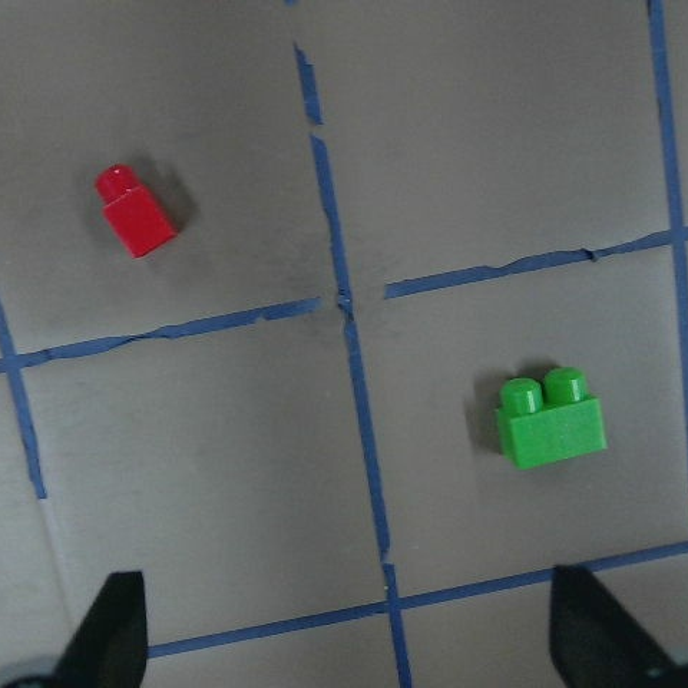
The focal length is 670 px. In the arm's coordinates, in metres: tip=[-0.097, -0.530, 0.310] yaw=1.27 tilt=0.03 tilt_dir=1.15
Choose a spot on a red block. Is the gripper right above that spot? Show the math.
Red block: at (135, 214)
Going straight down, the gripper lands at: (298, 374)
Gap right in the image ≈ -0.102 m
Gap up in the image ≈ 0.112 m
Image right, in the arm's axes = (cos(yaw), sin(yaw)) = (cos(1.27), sin(1.27)) = (0.296, 0.955)
Image up, in the arm's axes = (-sin(yaw), cos(yaw)) = (-0.955, 0.296)
Move = gap right × image right + gap up × image up = -0.102 × (0.296, 0.955) + 0.112 × (-0.955, 0.296) = (-0.137, -0.064) m
Goal = tip + move = (-0.097, -0.530) + (-0.137, -0.064) = (-0.234, -0.594) m
Length of the move = √((-0.137)² + (-0.064)²) = 0.151 m
Lined up (within 0.02 m)? 0.151 ≥ 0.02, so no
